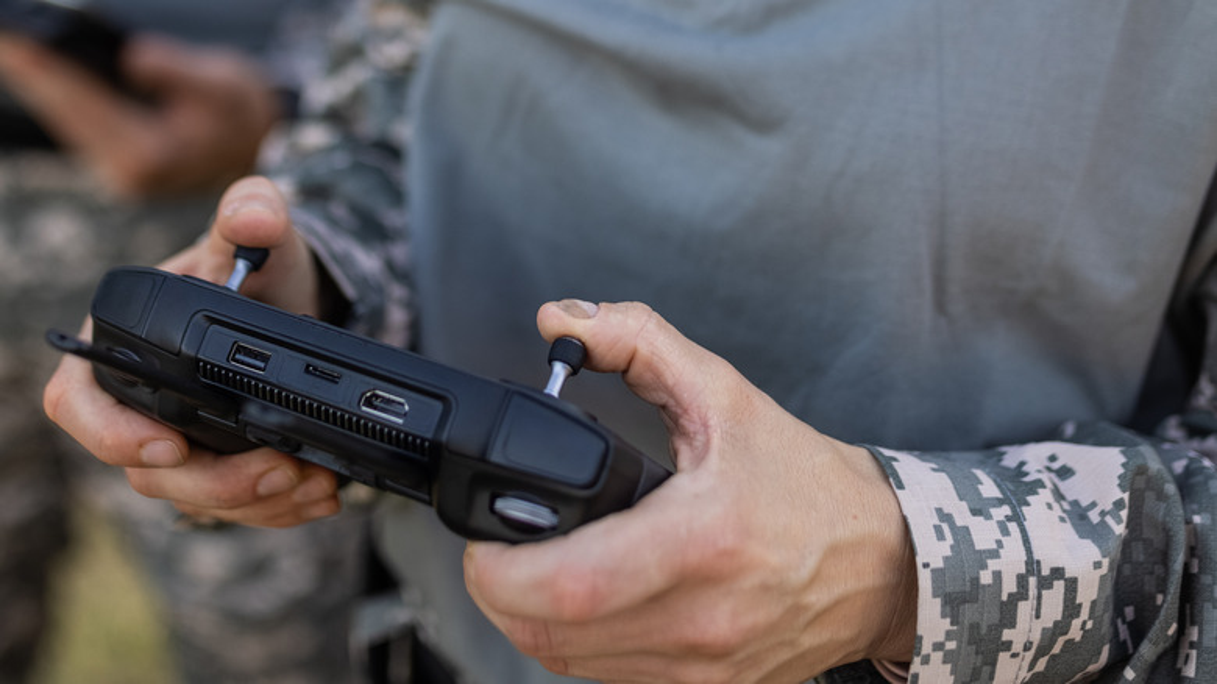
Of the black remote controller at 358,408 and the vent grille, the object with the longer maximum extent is the black remote controller.
